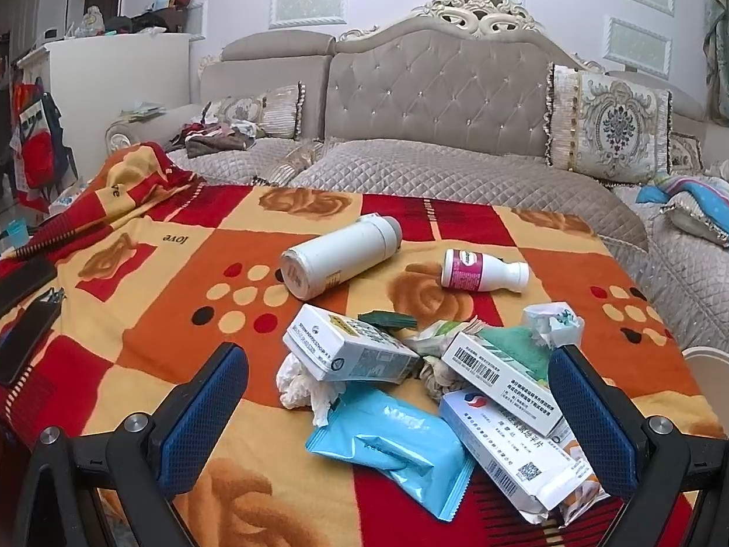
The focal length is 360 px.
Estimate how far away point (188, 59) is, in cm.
183.6
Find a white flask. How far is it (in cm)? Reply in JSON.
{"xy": [339, 257], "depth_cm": 42.4}
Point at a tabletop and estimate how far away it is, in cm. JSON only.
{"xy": [129, 336], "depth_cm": 32.2}
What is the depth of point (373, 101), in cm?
168.9
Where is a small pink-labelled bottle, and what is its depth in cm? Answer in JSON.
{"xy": [480, 272], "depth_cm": 43.4}
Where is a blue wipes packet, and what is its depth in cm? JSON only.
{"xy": [392, 444], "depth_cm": 23.0}
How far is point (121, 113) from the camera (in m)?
1.361
